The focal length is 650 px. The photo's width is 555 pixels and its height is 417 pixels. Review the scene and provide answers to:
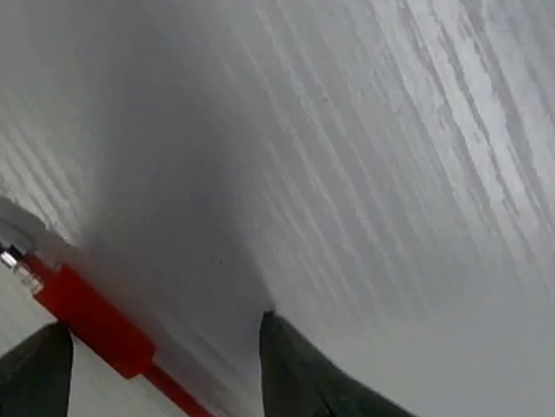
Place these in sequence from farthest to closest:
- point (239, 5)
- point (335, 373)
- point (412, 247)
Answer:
point (412, 247), point (239, 5), point (335, 373)

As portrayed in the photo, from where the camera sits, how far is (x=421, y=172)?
0.469 feet

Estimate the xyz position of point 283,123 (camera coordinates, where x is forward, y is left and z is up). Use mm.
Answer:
(136, -1, 17)

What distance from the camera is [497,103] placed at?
0.139m

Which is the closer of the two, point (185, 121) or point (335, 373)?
point (335, 373)

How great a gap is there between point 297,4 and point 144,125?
0.127 ft

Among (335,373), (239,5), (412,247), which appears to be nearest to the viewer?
(335,373)

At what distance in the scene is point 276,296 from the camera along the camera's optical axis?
15.1 cm

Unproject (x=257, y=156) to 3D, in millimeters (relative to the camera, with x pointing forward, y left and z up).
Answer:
(138, 5, 11)

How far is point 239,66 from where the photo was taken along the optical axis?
0.430 ft

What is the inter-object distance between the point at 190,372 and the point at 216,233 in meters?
0.038

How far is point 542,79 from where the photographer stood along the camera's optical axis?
138mm

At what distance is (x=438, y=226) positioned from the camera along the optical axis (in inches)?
5.82

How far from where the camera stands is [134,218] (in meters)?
0.141

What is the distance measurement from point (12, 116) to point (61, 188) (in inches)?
0.72

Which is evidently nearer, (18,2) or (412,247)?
(18,2)

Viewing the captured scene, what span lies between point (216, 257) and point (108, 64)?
0.048m

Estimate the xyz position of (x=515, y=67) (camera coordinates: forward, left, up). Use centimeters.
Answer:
(13.6, -4.6, 2.7)

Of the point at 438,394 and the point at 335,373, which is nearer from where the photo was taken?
the point at 335,373

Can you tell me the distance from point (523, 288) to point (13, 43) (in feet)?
0.406

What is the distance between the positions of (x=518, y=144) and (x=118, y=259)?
0.292ft

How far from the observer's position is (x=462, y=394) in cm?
16.6

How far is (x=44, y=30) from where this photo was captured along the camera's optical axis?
0.125 meters
